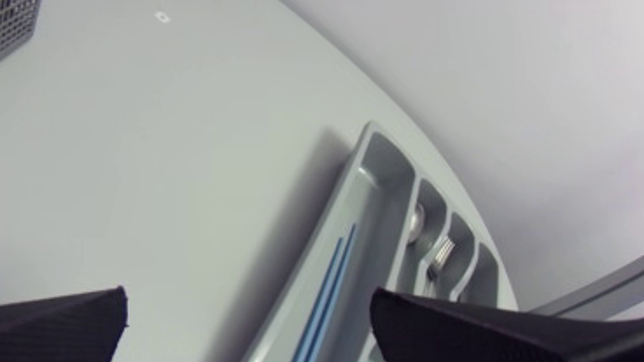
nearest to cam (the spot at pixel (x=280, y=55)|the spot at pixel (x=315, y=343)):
spot at pixel (x=315, y=343)
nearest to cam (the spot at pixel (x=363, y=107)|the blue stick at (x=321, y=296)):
blue stick at (x=321, y=296)
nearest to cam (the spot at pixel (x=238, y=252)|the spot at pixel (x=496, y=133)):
spot at pixel (x=238, y=252)
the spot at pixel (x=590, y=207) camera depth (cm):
72.1
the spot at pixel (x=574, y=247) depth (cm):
79.0
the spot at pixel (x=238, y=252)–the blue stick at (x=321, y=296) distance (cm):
8.8
